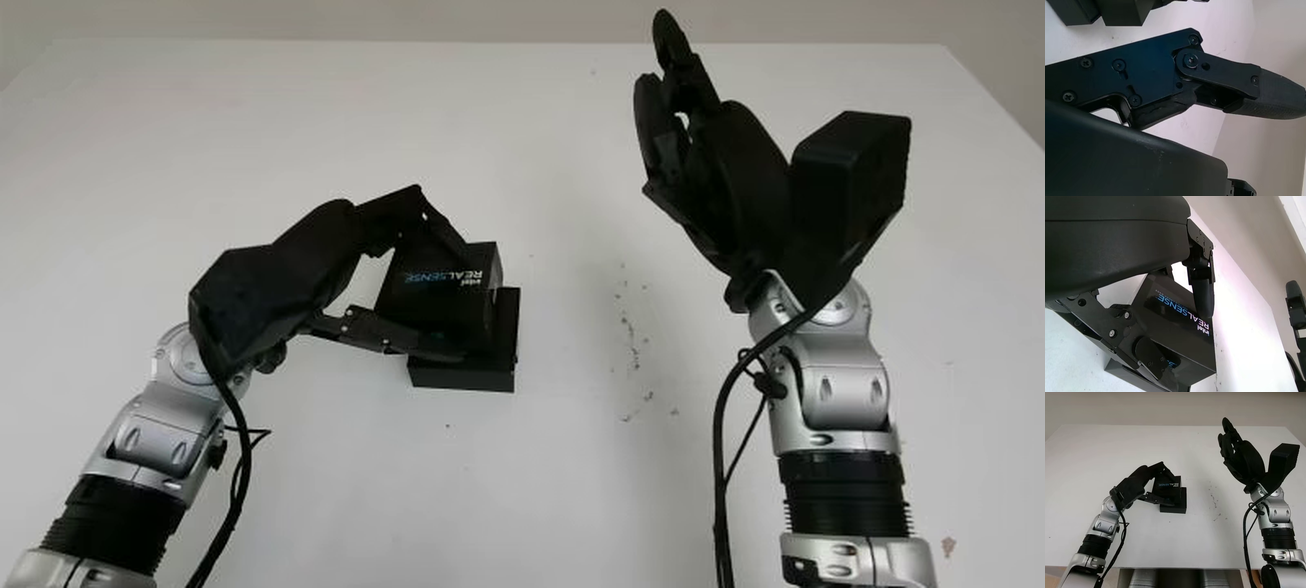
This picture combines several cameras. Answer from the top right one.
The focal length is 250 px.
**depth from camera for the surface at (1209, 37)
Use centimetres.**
60.6 cm.

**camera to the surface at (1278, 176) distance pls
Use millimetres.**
722 mm.

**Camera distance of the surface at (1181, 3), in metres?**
0.469 m.

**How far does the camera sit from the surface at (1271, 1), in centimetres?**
114.4 cm.

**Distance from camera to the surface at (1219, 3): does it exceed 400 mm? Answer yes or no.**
Yes.

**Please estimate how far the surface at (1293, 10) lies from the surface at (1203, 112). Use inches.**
30.1 in.

